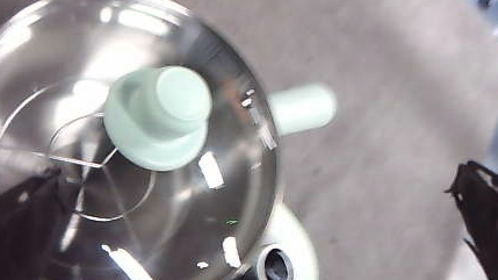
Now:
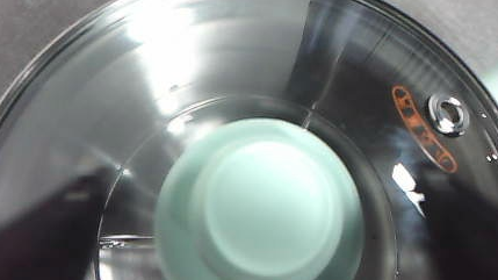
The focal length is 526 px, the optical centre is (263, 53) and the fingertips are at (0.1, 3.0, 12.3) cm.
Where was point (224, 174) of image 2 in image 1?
[165, 76]
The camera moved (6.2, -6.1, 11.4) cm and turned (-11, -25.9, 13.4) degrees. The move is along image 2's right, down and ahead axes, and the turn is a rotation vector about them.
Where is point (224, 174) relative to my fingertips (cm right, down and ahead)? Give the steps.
Same point in image 1: (165, 76)
Lens distortion: small
Corrected for the turn = (165, 76) rotated by (11, 25.9, -13.4) degrees = (402, -33)
Shift in y = -33 − 174 = -207 px
Pixels from centre = -33 − 53 = -86 px
Depth = (focal length × move down − pixels from centre × move ahead) / shift = (526 × (-6.1) − (-86) × 11.4) / (-207) = (-3208.6 − (-980.4)) / (-207) = -2228.2 / (-207) = 10.8 cm
Right of the camera = (x − centre x) × depth / focal length = (224 − 263) × 10.8 / 526 = -0.8 cm
Down from the camera = (y − centre y) × depth / focal length = (174 − 53) × 10.8 / 526 = 2.5 cm
Offset = (right, down, depth) − fingertips = (-0.8, 2.5, 10.8) − (0.1, 3.0, 12.3) = (-0.9, -0.5, -1.5) cm
Would closing now pinch that exact spot? yes
